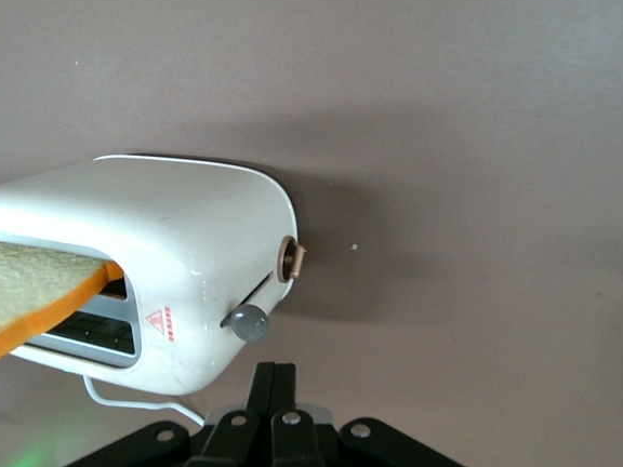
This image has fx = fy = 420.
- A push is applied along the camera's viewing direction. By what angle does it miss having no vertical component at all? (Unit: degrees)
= 64
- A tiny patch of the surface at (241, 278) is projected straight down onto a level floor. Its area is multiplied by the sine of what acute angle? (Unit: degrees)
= 1
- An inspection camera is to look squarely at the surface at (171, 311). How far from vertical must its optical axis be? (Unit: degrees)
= 1
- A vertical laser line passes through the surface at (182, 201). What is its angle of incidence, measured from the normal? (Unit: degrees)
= 89
